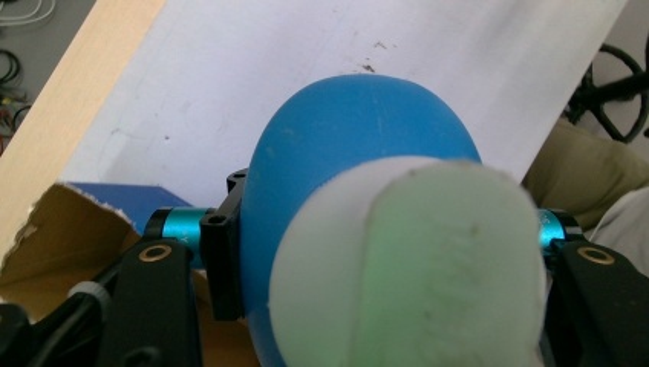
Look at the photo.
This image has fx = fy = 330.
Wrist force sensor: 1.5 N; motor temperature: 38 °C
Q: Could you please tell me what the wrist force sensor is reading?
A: The wrist force sensor is reading 1.5 N.
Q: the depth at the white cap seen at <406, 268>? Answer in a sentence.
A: It's about 2.2 inches away.
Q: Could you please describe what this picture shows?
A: A smooth, rounded blue object with a pale white and green piece in front of it sits between black gripper parts, above a white sheet on a table, with an open box at the left.
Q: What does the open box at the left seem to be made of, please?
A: Brown cardboard
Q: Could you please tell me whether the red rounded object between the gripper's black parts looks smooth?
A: The rounded object is actually blue rather than red, and it does look smooth.
